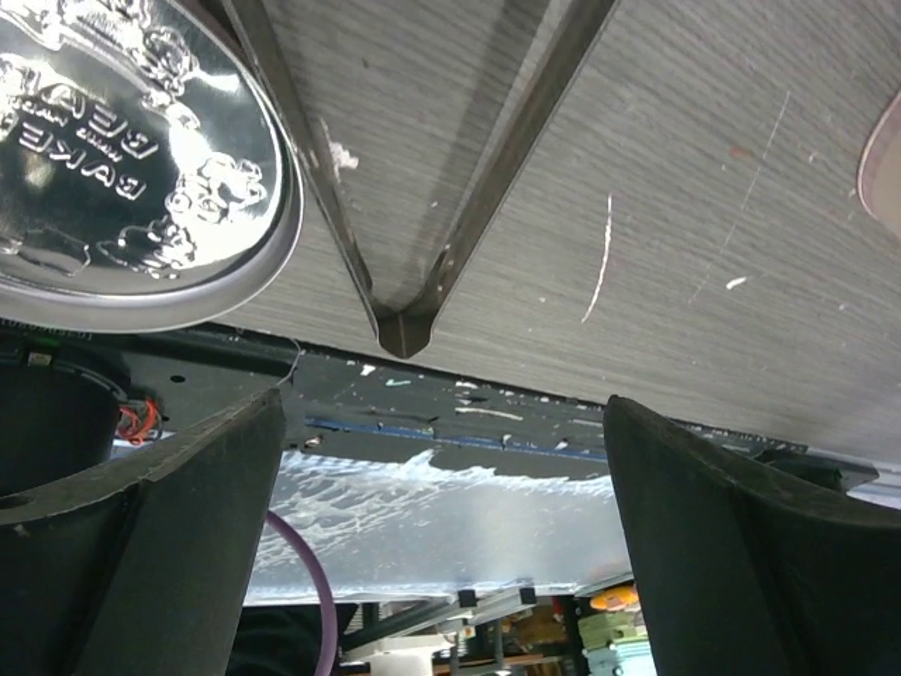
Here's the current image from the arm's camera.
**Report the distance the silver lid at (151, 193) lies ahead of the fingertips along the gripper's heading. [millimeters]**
62 mm.

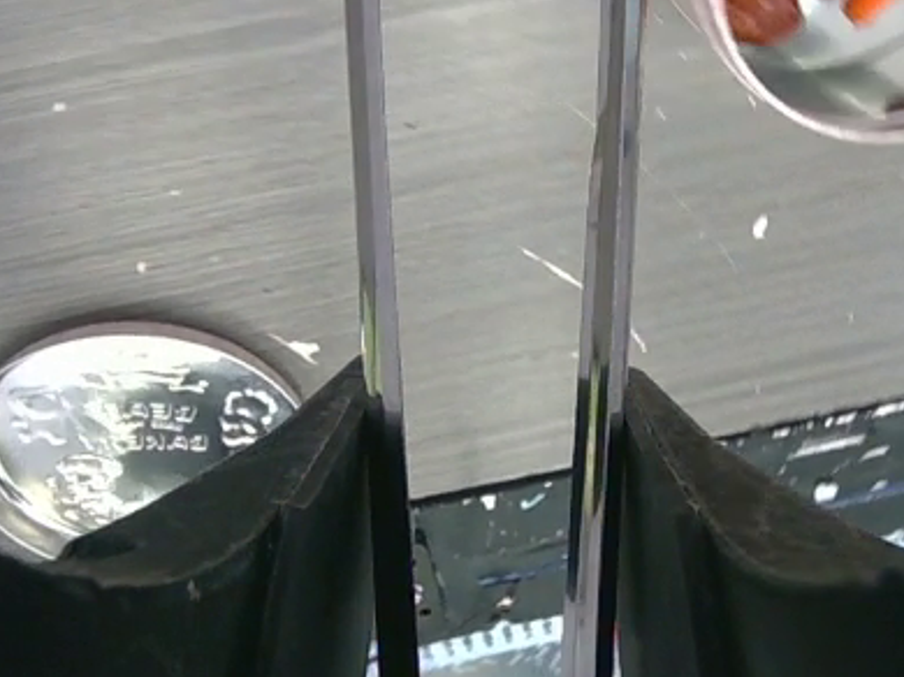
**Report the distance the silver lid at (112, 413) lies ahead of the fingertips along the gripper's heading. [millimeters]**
105 mm.

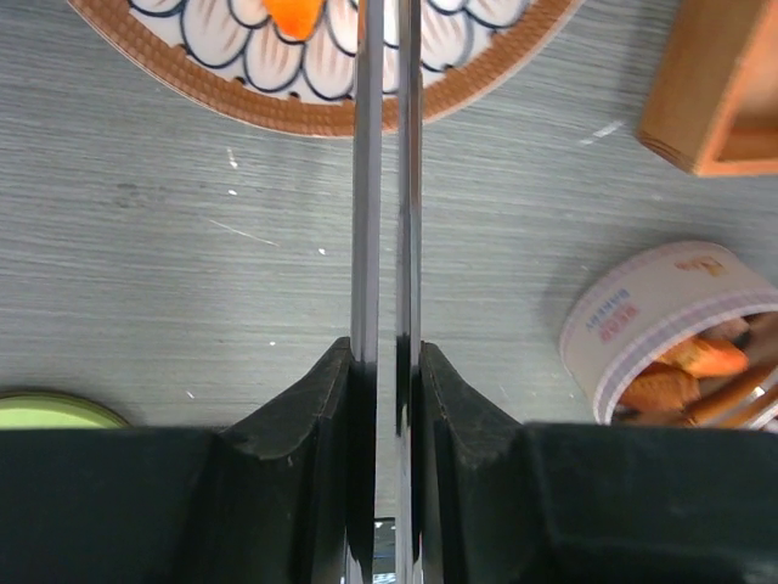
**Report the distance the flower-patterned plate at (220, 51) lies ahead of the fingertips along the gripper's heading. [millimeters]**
98 mm.

